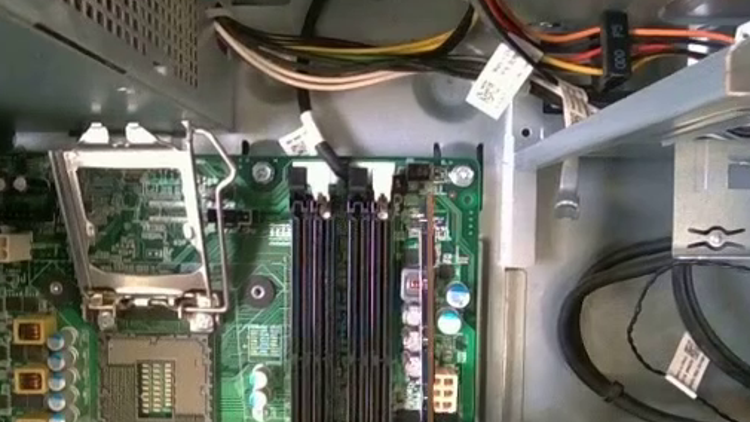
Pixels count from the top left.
Estimate the small white sticker at 507,72's real width, not how big it looks in the image. No need to be exact. About 13 mm
Tell me how far into the scene the motherboard at 143,342 sits, measured from the camera. No need to be exact. About 215 mm
How long is the small white sticker at 507,72, as best you can tell? No need to be exact. About 21 mm
Measure the motherboard at 143,342 to the small white sticker at 507,72, straight line. No need to be exact. About 159 mm
